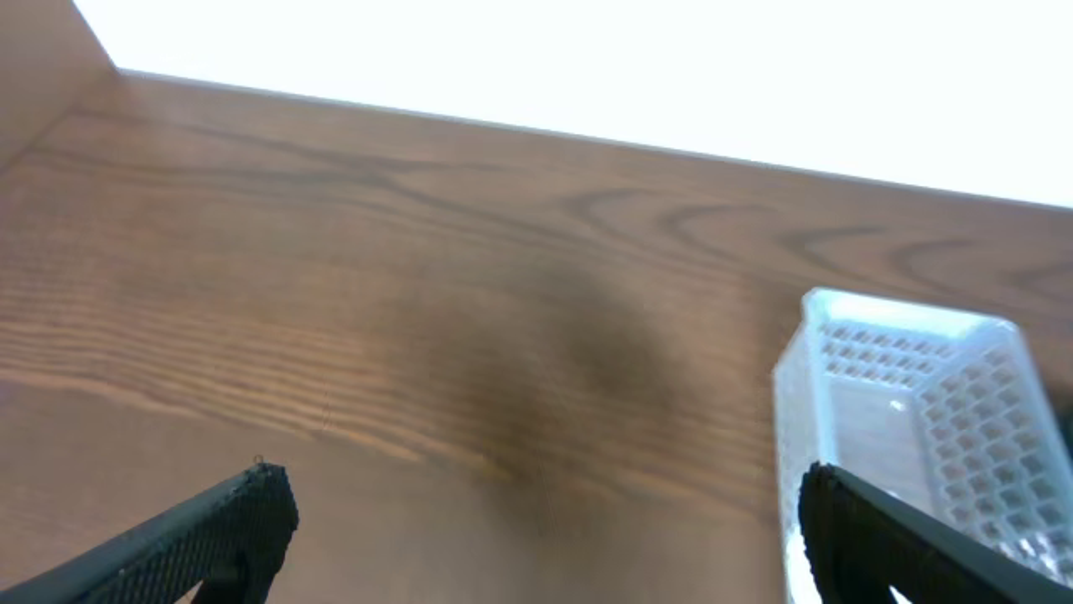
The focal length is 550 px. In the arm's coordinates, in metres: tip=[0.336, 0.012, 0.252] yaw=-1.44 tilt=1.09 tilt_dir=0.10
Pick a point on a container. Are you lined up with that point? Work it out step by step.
Container: pixel (911, 400)
Spot straight below the gripper: below the image
Offset right in the image ≈ 0.293 m
Offset up in the image ≈ 0.153 m
Image right, in the arm's axes = (cos(yaw), sin(yaw)) = (cos(-1.44), sin(-1.44)) = (0.130, -0.991)
Image up, in the arm's axes = (-sin(yaw), cos(yaw)) = (0.991, 0.130)
Move = offset right × image right + offset up × image up = 0.293 × (0.130, -0.991) + 0.153 × (0.991, 0.130) = (0.190, -0.270) m
New position = tip + move = (0.336, 0.012) + (0.190, -0.270) = (0.526, -0.258) m
Distance to move = √(0.190² + (-0.270)²) = 0.330 m
Lined up (within 0.02 m)? 0.330 ≥ 0.02, so no
